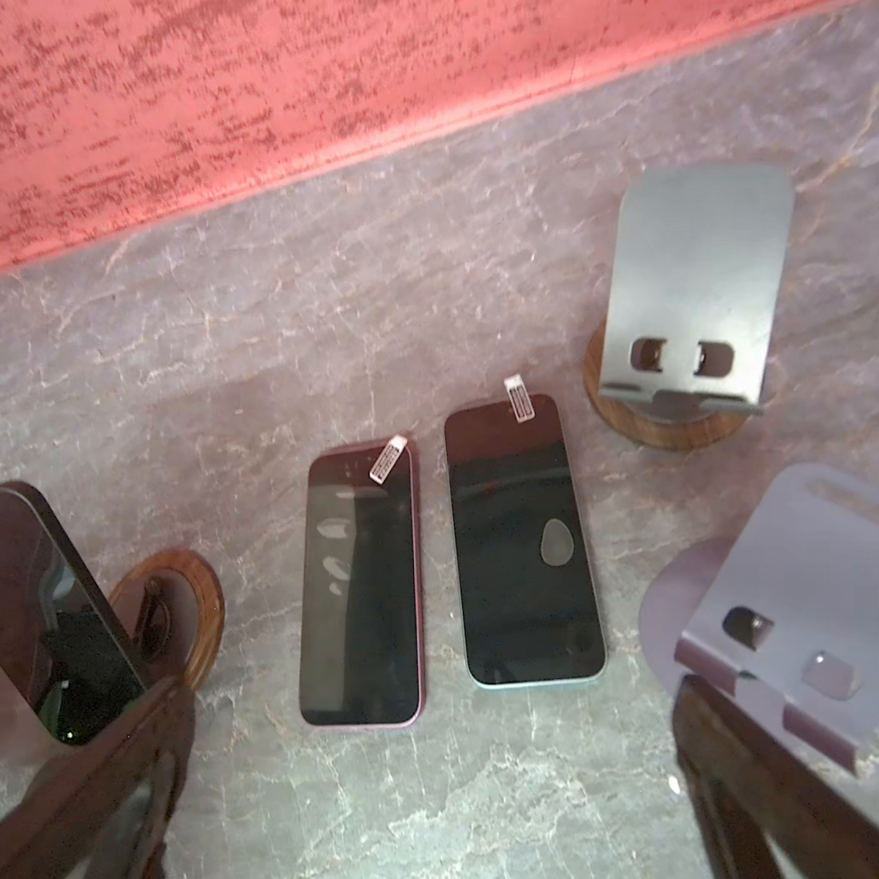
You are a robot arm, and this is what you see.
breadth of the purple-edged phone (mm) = 71
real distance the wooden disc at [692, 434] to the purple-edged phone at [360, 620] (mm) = 206
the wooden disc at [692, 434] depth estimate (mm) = 267
